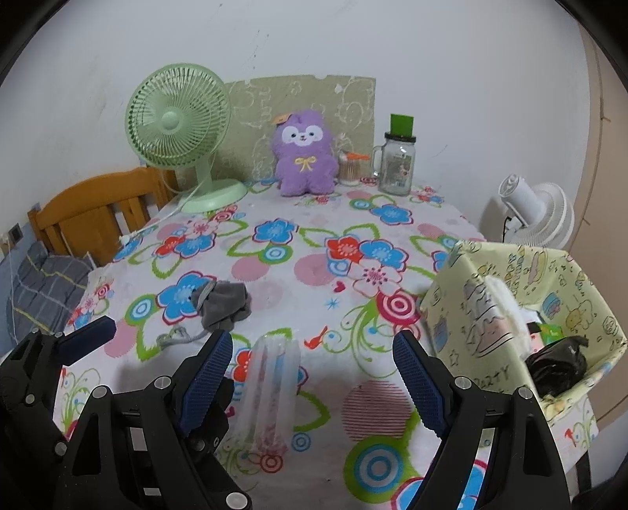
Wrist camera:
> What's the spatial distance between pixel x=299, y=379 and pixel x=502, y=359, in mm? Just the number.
159
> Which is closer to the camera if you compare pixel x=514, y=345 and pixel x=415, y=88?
pixel x=514, y=345
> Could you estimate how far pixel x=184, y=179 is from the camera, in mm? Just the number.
600
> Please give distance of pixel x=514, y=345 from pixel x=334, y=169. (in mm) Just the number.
494
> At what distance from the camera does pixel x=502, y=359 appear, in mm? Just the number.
100
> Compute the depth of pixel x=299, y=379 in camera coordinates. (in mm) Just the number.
194
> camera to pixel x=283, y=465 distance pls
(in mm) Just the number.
134
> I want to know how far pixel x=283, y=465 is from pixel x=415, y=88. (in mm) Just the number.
758
